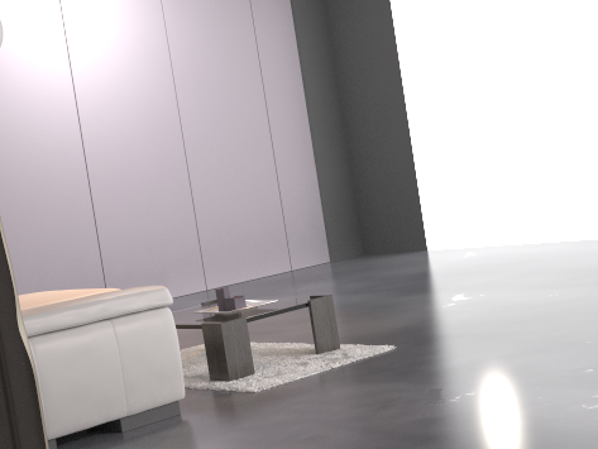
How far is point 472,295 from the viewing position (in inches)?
270

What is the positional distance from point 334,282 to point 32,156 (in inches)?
102

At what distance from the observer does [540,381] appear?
416 cm

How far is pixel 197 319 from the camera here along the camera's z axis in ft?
17.9

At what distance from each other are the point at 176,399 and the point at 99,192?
4.91 meters

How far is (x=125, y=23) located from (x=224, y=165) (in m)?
1.53

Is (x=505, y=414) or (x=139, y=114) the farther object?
(x=139, y=114)

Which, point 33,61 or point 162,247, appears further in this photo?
point 162,247

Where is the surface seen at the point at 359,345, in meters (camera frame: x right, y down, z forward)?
(0.30, 0.60, 5.52)

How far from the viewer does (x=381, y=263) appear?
389 inches

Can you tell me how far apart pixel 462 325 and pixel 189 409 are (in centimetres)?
171

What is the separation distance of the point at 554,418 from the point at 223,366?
1.90 m

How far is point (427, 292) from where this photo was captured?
732 centimetres

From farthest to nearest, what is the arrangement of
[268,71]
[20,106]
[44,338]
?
1. [268,71]
2. [20,106]
3. [44,338]

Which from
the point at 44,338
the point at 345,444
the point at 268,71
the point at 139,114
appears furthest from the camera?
the point at 268,71

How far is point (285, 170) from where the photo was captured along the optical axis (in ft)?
34.6

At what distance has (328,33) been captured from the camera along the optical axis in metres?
11.1

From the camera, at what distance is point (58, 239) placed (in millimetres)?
8952

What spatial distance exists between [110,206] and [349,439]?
588 centimetres

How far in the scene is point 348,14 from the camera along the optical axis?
10847 mm

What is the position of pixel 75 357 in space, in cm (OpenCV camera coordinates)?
(-85, 50, 424)

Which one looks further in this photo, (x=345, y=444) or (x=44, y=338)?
(x=44, y=338)

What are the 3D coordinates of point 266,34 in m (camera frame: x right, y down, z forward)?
(-0.31, -1.78, 10.50)
